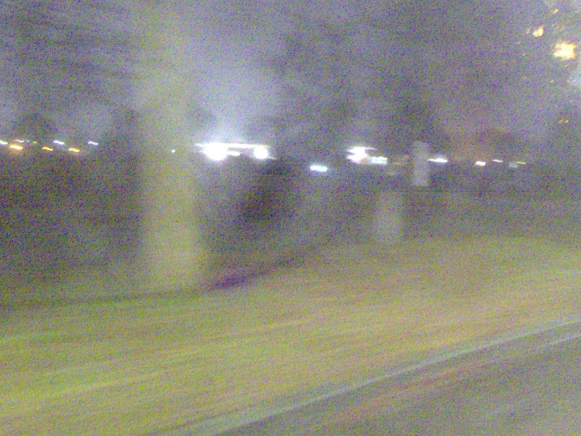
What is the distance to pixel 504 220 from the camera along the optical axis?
1372 cm

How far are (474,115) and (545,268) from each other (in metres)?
10.4

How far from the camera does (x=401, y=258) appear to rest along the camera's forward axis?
832cm

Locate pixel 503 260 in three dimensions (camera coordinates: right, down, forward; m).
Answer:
(3.34, 0.63, 8.59)

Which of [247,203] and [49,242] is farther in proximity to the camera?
[247,203]

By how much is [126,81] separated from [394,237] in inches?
263

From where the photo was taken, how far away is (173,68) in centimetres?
535

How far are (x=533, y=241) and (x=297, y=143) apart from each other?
29.7 metres

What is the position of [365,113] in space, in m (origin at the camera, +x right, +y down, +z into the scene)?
(2.67, -3.57, 19.13)

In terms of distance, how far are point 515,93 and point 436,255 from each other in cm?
936

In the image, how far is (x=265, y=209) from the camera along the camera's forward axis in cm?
1355

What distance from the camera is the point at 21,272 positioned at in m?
6.63

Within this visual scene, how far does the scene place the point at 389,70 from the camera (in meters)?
19.0

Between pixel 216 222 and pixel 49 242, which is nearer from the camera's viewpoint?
pixel 49 242

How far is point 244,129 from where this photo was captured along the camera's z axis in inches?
2902

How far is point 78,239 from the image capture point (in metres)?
8.94

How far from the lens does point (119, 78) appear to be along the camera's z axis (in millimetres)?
12647

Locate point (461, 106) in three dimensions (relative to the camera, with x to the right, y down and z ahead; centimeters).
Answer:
(535, -333, 1678)

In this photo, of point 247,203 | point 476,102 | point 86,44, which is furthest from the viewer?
point 476,102

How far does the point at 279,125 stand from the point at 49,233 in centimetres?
3285

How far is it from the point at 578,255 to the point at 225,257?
5945 millimetres

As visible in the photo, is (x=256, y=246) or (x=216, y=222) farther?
(x=216, y=222)

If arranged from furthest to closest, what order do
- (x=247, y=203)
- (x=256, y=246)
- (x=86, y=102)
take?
(x=247, y=203) → (x=86, y=102) → (x=256, y=246)
